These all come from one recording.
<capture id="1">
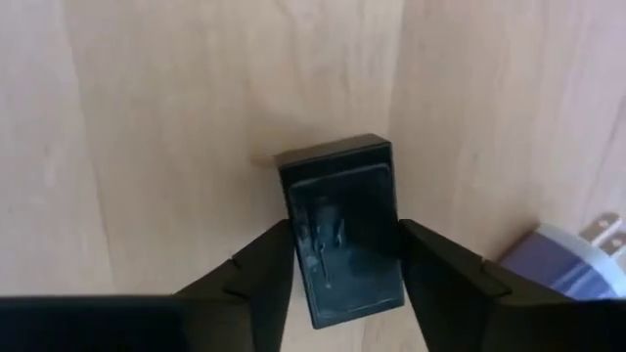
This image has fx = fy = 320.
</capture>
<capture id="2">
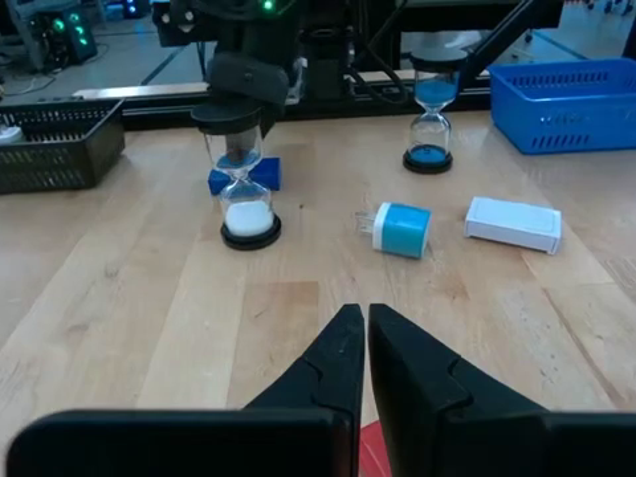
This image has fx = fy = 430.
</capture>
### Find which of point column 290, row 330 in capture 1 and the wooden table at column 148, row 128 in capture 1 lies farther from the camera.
point column 290, row 330 in capture 1

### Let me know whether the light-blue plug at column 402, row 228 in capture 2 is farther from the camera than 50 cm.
no

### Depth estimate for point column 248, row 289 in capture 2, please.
about 28.1 cm

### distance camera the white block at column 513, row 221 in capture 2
about 29.4 cm

